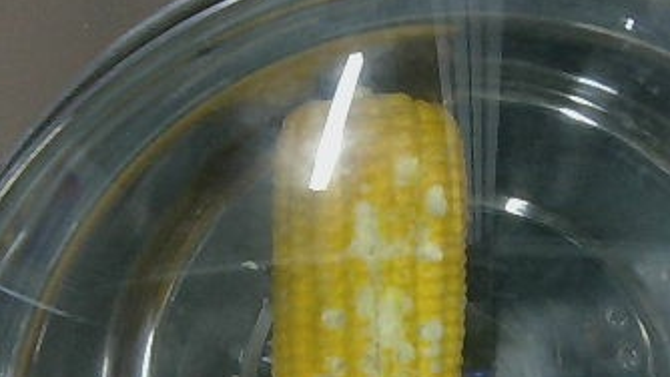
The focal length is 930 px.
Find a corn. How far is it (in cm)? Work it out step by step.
Pixel: (368, 235)
Opposite edges: (273, 316), (462, 316)
Span in pixels = 462 − 273 = 189 px
True span ≈ 4.8 cm
Distance from the camera = focal length × true span / span in pixels = 930 × 4.8 / 189 = 23.6 cm
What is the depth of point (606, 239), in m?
0.25
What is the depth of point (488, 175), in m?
0.24
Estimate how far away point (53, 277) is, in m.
0.20
